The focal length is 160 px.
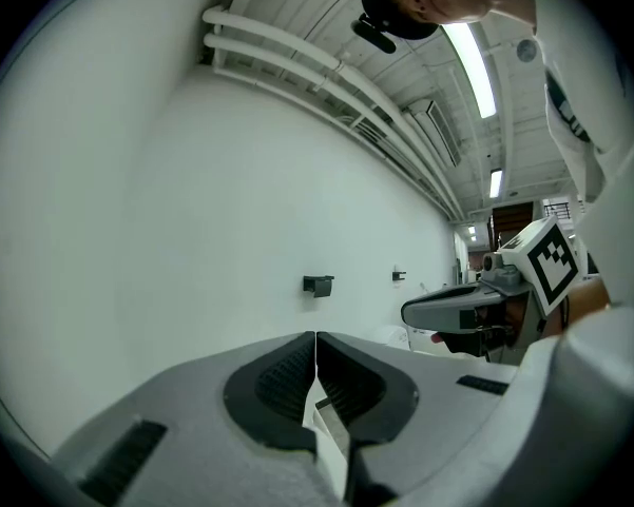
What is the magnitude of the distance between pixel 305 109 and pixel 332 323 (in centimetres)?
177.5

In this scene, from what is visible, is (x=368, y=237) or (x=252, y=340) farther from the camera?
(x=368, y=237)

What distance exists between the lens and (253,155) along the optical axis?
84.5 cm

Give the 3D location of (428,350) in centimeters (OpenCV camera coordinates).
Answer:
(107.7, 92.9, 121.3)

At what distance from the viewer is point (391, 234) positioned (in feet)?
5.395

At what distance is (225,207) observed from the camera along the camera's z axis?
29.29 inches

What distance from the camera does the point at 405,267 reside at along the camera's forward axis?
179.0 centimetres

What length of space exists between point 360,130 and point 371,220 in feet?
3.206

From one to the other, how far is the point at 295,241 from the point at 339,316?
2.083 ft

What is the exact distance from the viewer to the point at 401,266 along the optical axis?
1.725 m

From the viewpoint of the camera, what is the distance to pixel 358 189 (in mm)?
1373

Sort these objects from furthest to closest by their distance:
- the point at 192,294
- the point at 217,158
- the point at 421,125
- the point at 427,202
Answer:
the point at 427,202 → the point at 421,125 → the point at 217,158 → the point at 192,294

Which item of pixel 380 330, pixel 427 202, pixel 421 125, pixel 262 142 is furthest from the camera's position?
pixel 427 202

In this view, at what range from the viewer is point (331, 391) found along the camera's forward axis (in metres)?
0.082

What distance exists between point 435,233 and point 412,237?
118.4 cm

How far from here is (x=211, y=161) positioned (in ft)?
2.305

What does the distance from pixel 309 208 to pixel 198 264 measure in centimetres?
73.9

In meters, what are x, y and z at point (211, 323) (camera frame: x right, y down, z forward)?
(-0.516, 0.343, 0.658)

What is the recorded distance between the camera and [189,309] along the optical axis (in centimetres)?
60.6

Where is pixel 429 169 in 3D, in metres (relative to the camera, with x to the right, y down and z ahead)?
(1.597, -1.192, 1.838)

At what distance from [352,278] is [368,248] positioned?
0.336 metres

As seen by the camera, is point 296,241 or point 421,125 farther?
point 421,125

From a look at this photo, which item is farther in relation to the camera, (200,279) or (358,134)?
(358,134)
